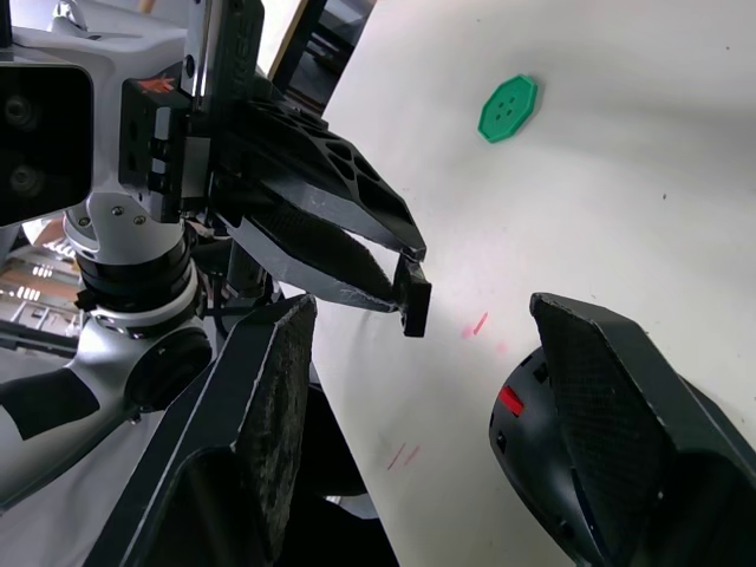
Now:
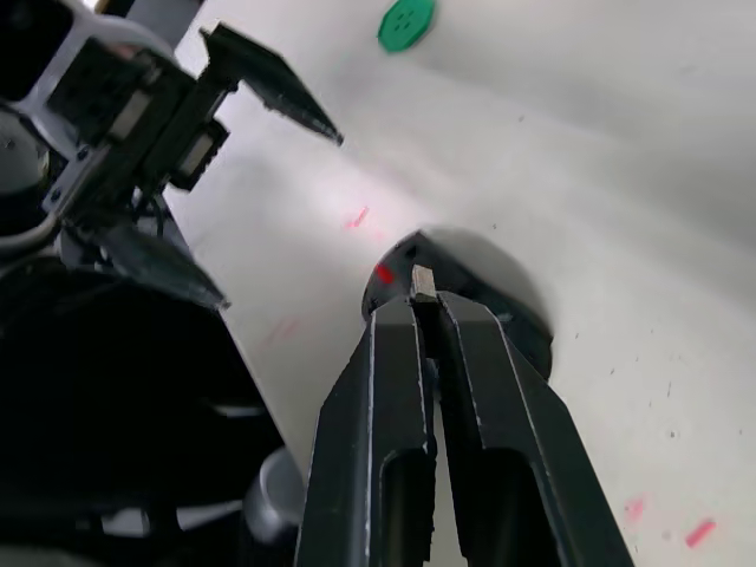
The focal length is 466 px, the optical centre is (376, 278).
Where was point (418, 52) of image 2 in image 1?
[524, 138]
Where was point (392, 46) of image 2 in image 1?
[495, 135]
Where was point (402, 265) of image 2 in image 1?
[533, 390]
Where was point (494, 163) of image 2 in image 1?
[635, 252]
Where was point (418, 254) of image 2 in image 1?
[550, 379]
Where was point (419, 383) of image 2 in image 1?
on the gripper
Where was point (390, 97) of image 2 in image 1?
[499, 189]
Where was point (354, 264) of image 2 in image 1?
[477, 379]
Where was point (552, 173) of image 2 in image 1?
[720, 258]
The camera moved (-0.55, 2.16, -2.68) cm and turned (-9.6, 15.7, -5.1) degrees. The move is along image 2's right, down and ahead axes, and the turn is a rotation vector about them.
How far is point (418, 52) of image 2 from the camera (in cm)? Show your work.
Match in image 1: (524, 138)
Lens distortion: small
With the camera's turn undone = (524, 138) rotated by (9.6, -15.7, 5.1) degrees = (412, 66)
Shift in y = 66 - 52 = 14 px
Pixels from centre = 66 - 278 = -212 px
Depth = (focal length * move down - pixels from centre * move ahead) / shift = (466 * 2.16 - (-212) * (-2.68)) / 14 = (1006.56 - 568.16) / 14 = 438.4 / 14 = 31.3 cm
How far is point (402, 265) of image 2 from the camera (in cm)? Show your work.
Match in image 1: (533, 390)
Lens distortion: small
With the camera's turn undone = (533, 390) rotated by (9.6, -15.7, 5.1) degrees = (391, 313)
Shift in y = 313 - 265 = 48 px
Pixels from centre = 313 - 278 = 35 px
Depth = (focal length * move down - pixels from centre * move ahead) / shift = (466 * 2.16 - 35 * (-2.68)) / 48 = (1006.56 - (-93.8)) / 48 = 1100.36 / 48 = 22.9 cm
